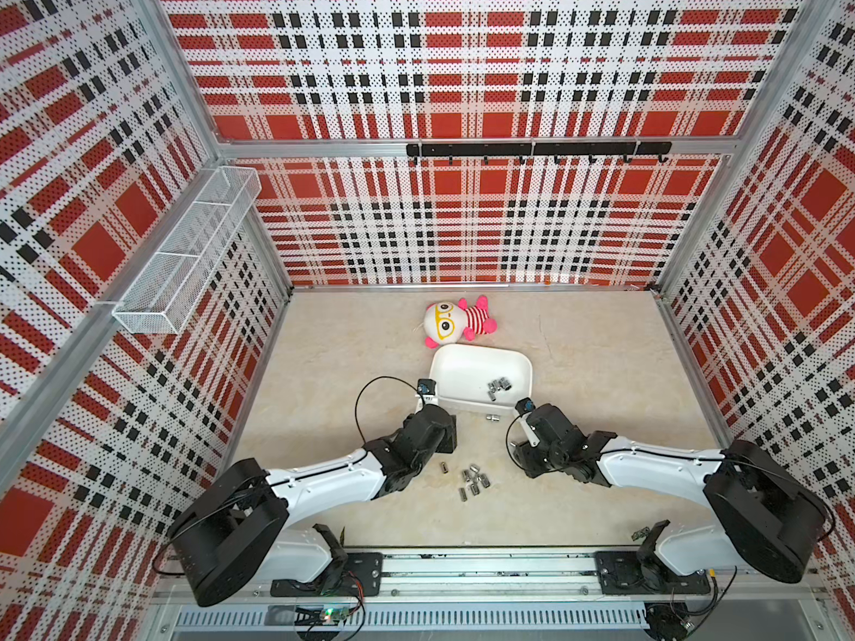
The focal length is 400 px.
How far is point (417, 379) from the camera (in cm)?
78.2
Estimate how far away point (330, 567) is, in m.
0.64
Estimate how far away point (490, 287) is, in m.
1.32
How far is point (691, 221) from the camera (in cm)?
109.0
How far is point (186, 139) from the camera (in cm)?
83.8
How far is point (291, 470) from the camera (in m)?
0.50
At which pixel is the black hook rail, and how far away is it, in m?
(448, 151), 0.898 m
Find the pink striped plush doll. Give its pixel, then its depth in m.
(445, 322), 1.053 m
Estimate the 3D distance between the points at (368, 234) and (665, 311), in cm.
91.8
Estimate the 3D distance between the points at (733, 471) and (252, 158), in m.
1.11
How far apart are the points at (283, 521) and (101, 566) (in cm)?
44.5
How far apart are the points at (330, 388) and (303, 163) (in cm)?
55.3
